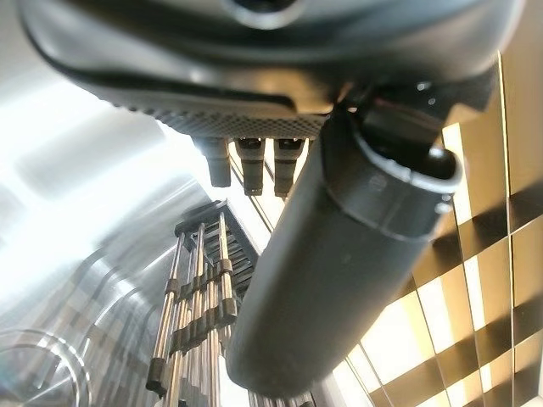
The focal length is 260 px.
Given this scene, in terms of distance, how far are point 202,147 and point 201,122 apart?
0.031m

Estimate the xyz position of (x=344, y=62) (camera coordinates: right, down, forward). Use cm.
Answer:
(1.1, -2.6, 4.5)

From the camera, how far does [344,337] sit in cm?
7.0

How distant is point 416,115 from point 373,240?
0.026 m

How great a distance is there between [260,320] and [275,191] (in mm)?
122

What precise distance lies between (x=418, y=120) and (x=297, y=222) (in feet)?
0.106

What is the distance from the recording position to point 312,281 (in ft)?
0.205

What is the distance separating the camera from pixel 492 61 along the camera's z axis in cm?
4.8

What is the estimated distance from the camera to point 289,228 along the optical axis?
0.062 meters

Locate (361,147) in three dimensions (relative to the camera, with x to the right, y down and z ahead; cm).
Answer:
(1.5, -1.3, 5.0)

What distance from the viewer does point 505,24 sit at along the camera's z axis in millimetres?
43

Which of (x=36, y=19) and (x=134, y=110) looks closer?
(x=36, y=19)

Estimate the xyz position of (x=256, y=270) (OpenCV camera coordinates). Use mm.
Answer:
(-8, 17, 80)

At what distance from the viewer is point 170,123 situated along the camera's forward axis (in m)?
0.076

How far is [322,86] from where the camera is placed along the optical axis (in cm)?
4.9

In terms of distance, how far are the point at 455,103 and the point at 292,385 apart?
86 mm

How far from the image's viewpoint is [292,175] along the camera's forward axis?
0.162m

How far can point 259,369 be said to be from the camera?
82 millimetres

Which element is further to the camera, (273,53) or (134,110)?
(134,110)

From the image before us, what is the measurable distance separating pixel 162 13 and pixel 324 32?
0.026 m
